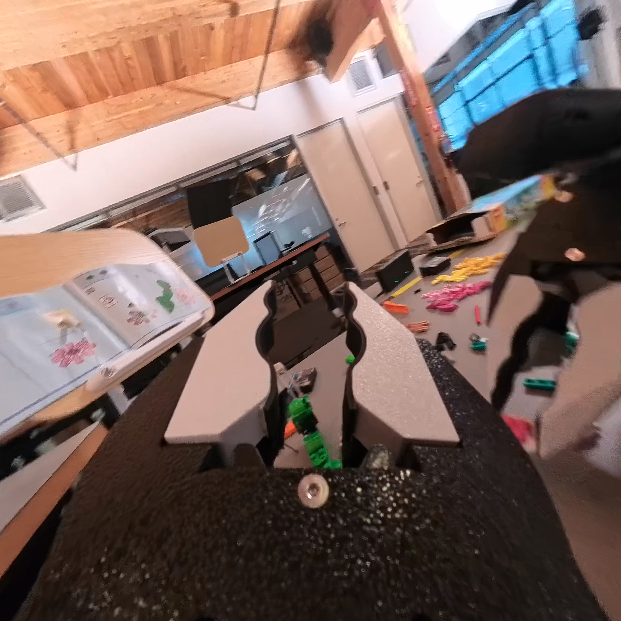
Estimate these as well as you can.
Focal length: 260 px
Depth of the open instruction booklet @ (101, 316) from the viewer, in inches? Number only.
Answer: 13.8
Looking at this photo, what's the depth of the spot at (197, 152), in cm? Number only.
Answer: 353.9
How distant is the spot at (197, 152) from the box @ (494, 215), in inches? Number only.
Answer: 158.5
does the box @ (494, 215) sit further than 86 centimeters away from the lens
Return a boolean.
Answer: False
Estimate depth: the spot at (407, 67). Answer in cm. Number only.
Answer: 306.8
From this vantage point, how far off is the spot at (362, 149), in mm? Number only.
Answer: 4397
